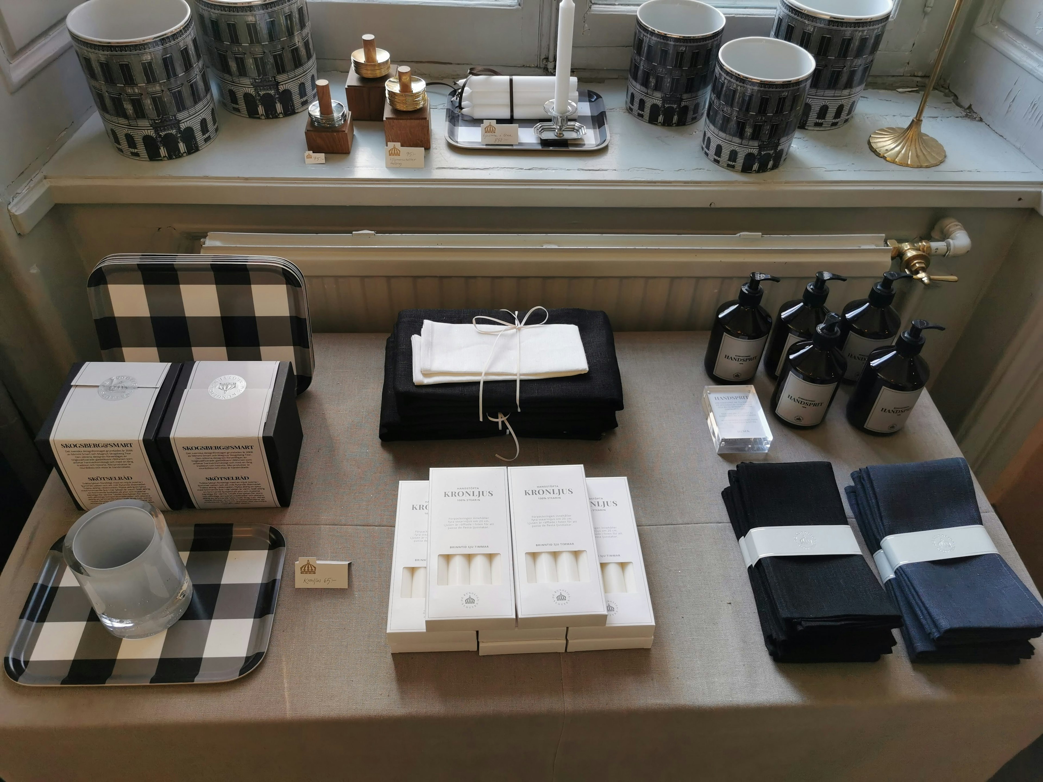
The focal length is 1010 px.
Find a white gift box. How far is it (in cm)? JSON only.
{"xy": [416, 581], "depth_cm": 113.0}
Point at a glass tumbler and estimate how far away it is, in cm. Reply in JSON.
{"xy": [128, 567], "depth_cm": 104.1}
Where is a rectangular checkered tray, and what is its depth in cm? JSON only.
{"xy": [527, 138], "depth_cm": 151.8}
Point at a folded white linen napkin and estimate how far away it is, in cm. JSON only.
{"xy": [504, 353], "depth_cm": 132.5}
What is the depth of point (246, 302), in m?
1.317
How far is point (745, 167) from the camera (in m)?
1.470
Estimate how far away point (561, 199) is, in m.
1.459
